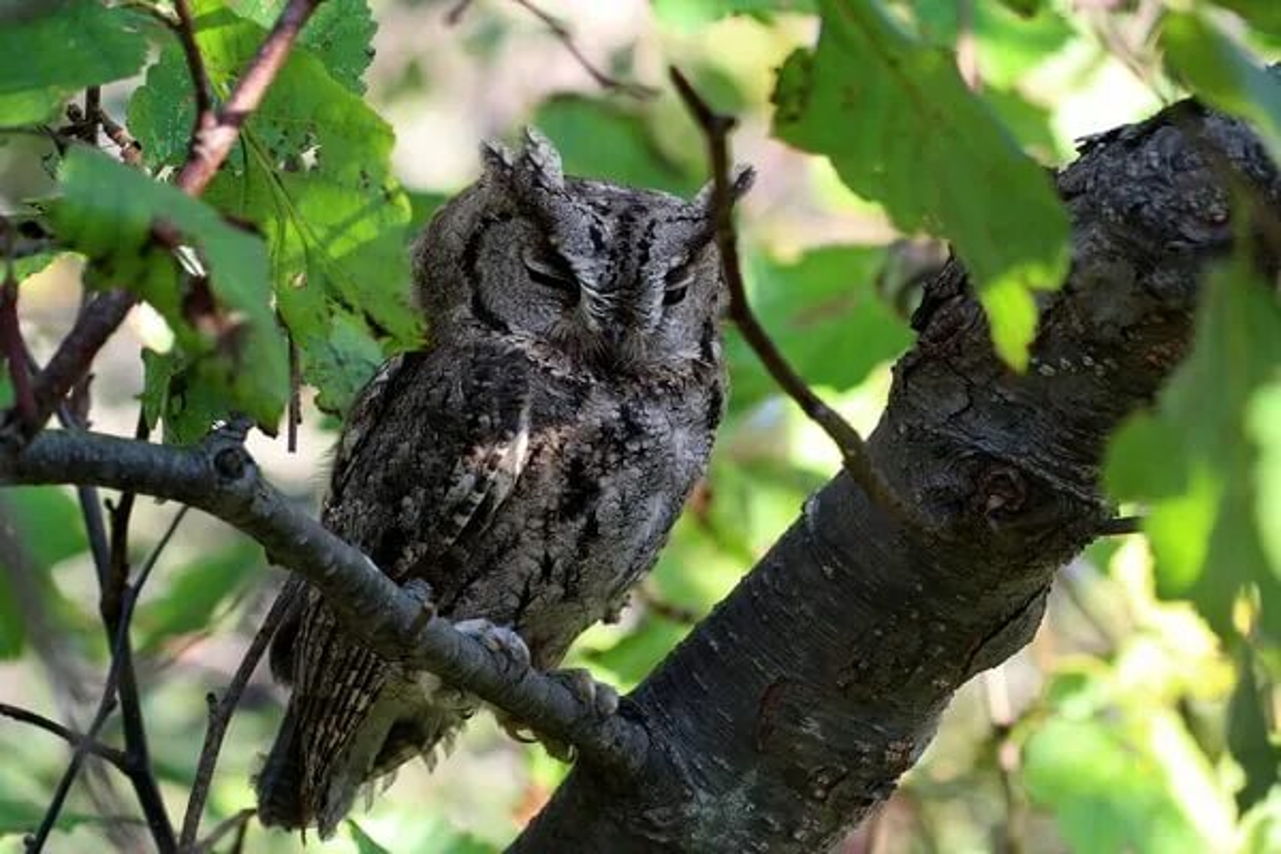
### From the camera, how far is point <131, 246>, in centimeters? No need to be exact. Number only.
76

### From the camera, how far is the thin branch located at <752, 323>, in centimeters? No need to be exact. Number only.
77

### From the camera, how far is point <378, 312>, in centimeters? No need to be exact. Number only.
87

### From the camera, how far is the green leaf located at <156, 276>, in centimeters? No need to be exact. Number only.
77

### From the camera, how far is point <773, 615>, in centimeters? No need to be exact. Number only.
103

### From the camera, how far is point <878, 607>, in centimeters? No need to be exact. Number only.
100

